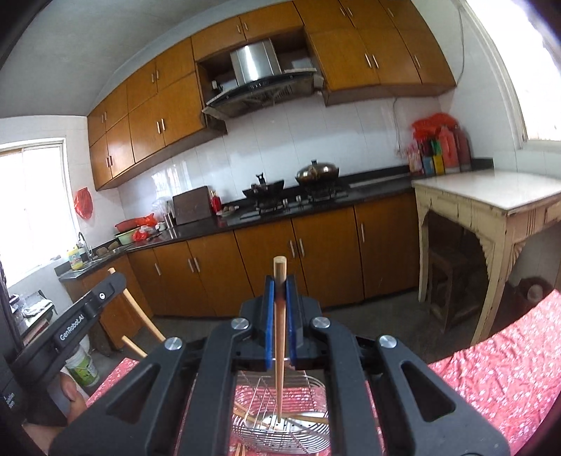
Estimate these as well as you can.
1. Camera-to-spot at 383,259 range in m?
1.22 metres
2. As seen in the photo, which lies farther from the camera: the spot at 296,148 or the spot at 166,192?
the spot at 166,192
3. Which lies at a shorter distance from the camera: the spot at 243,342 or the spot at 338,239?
the spot at 243,342
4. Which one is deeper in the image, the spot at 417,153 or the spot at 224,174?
the spot at 224,174
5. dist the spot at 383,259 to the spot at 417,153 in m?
0.92 metres
